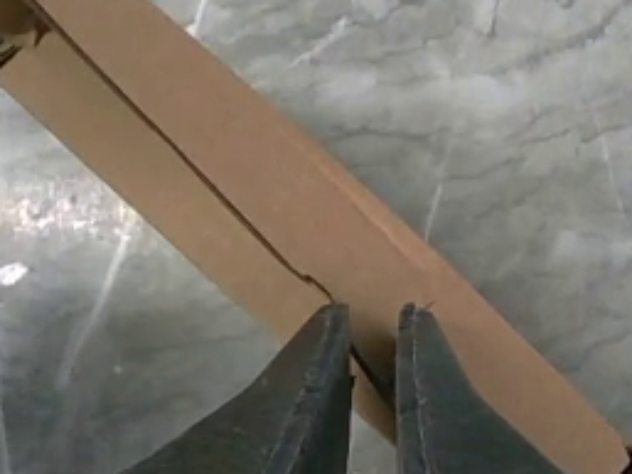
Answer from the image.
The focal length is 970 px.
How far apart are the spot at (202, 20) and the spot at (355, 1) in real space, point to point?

4.1 cm

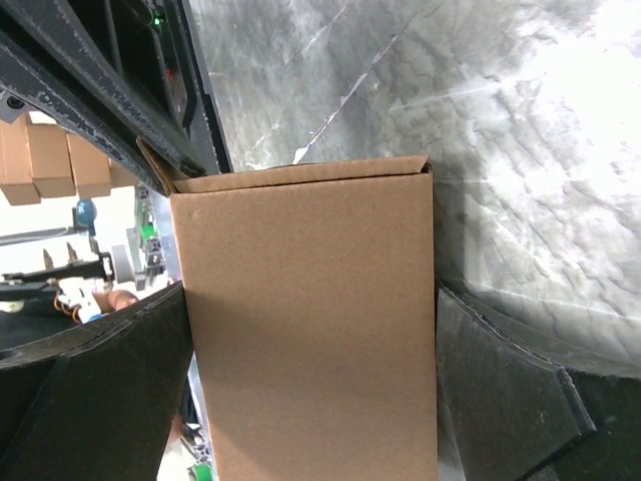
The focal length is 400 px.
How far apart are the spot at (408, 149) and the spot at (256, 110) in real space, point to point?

15.3 cm

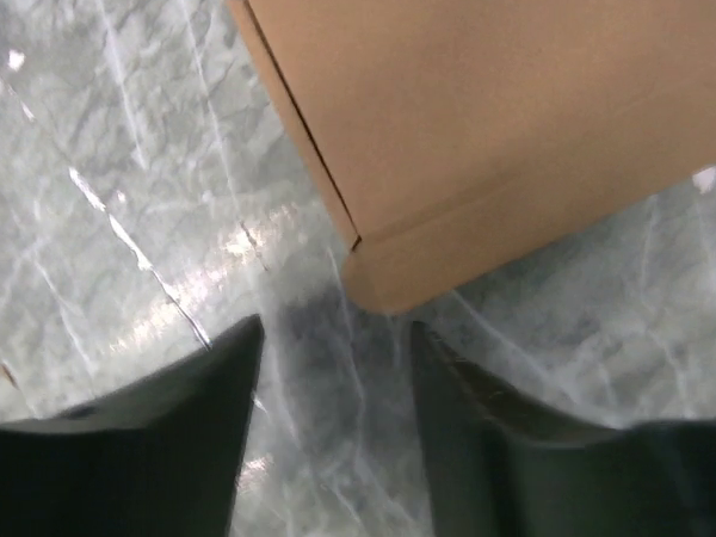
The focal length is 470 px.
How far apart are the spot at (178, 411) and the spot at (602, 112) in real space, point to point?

13.2 cm

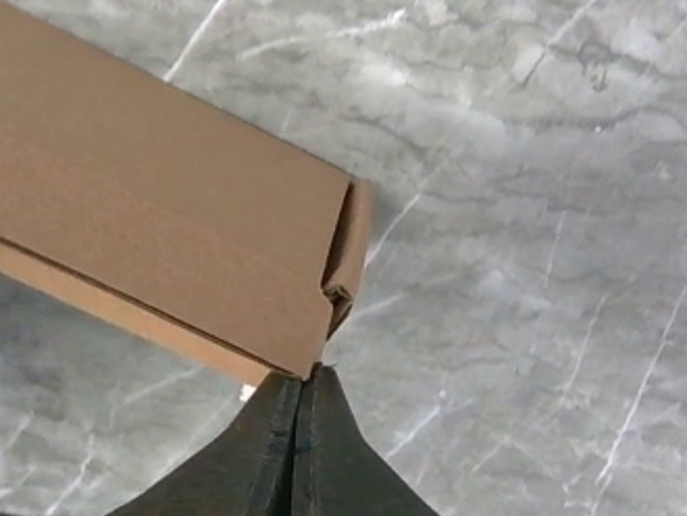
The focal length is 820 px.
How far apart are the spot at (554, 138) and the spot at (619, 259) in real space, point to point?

4.2 cm

